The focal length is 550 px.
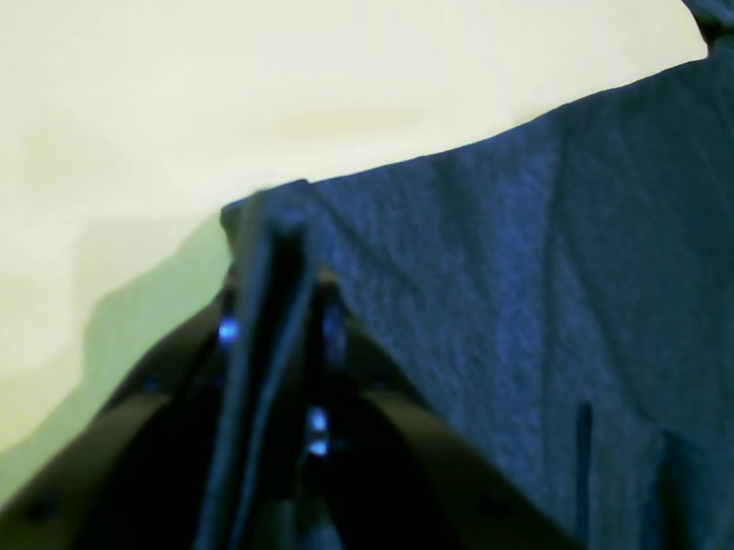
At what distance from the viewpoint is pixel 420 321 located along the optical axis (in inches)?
6.69

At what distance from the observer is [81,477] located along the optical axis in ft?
0.20

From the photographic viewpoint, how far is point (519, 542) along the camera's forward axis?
60mm

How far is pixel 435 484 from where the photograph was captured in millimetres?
67

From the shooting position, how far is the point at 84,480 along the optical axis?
5.9cm

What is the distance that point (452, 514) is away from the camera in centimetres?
6.3

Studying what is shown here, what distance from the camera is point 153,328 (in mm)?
125

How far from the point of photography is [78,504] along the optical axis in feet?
0.18
